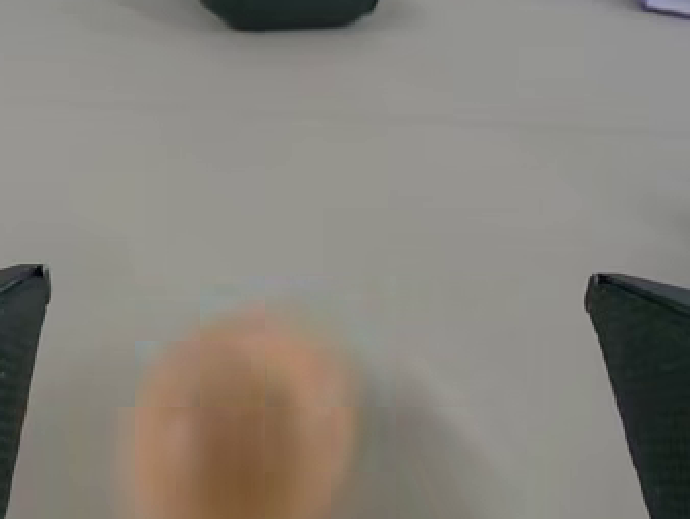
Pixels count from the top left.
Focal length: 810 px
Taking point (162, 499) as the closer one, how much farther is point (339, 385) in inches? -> Around 1.3 in, I think.
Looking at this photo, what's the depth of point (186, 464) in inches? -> Roughly 5.8 in.
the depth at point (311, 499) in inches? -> Roughly 5.9 in.
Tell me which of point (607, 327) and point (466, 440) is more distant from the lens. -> Looks like point (466, 440).
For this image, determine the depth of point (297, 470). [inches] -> About 6.0 in.
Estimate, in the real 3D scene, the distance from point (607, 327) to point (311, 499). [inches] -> ~2.8 in
